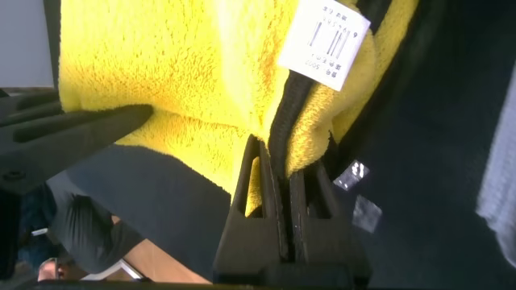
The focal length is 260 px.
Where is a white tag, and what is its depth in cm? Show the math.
Location: (324, 42)
Endpoints: (291, 25), (356, 55)
Span in the image = √((356 − 291)² + (55 − 25)²) = 72 px
Actual span ≈ 2.2 cm
Depth = focal length × actual span / span in the image = 260 × 2.2 / 72 = 7.9 cm
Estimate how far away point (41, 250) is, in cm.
106.8
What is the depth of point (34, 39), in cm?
46.4
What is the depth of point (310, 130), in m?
0.086
